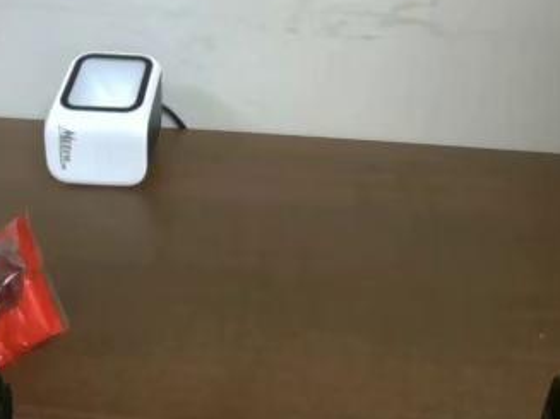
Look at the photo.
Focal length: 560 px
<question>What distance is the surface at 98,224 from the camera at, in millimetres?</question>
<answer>448 mm</answer>
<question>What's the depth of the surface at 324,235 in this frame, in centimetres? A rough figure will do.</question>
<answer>46 cm</answer>
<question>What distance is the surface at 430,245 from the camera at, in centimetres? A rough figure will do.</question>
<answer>45 cm</answer>
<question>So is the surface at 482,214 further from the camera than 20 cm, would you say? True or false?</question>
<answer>true</answer>
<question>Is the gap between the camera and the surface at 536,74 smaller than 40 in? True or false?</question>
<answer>true</answer>
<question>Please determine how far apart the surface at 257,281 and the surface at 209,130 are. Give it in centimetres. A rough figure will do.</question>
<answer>27 cm</answer>
